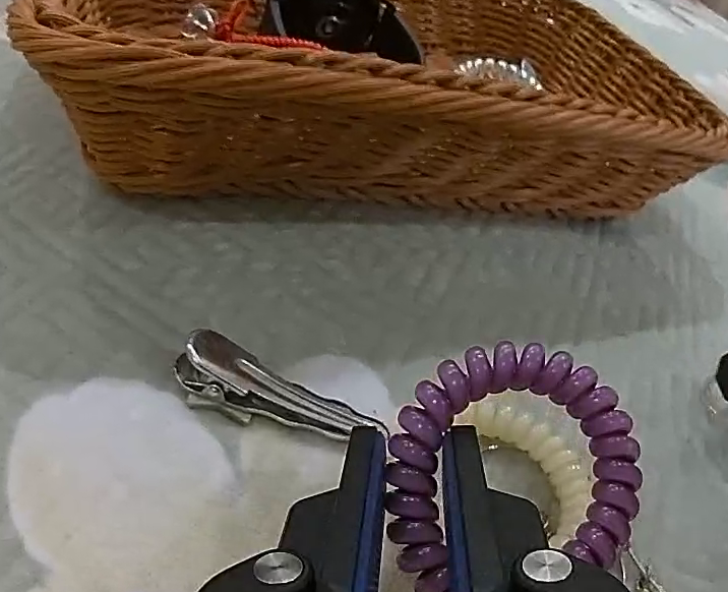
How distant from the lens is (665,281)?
247mm

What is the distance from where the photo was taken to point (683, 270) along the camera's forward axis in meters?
0.26

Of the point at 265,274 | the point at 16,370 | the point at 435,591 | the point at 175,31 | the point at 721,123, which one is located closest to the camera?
the point at 435,591

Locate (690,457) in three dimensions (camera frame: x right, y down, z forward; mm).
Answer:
(103, 52, 176)

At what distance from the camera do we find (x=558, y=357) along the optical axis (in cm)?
12.1

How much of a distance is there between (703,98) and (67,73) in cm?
26.4

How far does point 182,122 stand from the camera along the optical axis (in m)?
0.16

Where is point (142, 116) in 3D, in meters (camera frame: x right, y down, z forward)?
(-0.060, -0.047, 0.156)

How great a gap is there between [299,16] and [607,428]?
191 millimetres

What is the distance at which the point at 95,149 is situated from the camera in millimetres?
173

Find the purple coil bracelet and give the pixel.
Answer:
(595,411)

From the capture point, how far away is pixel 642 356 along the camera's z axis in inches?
8.08

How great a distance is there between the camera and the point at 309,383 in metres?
0.16

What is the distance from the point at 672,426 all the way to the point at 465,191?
4.36 inches

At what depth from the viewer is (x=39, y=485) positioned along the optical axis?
120 mm

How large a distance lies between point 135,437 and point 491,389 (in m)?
0.08

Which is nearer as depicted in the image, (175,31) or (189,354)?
(189,354)

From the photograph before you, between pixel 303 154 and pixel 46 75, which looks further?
pixel 303 154
